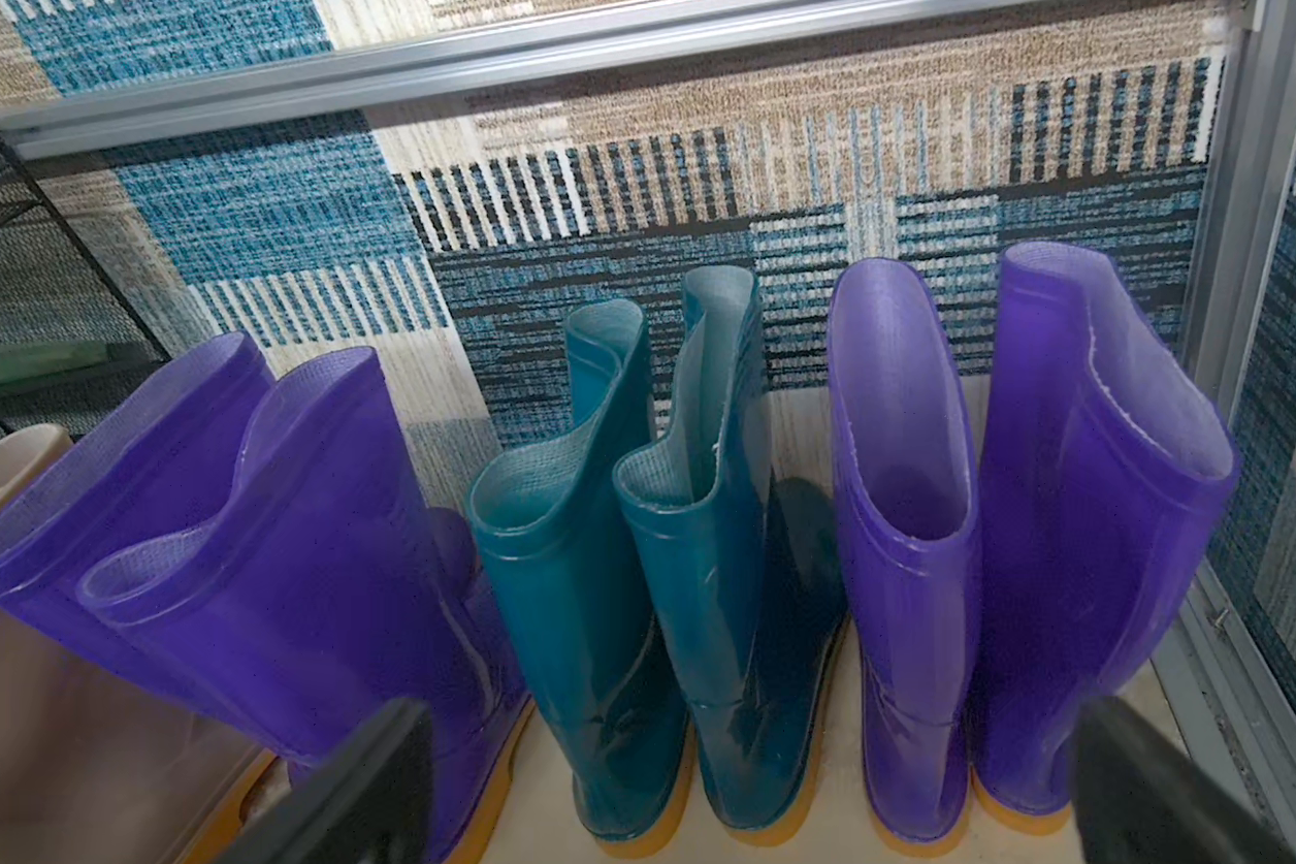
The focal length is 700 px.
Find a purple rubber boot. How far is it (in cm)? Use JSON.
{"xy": [905, 475], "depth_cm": 24.0}
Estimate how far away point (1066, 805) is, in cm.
36.9
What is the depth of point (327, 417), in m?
0.334
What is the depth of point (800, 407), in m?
0.579
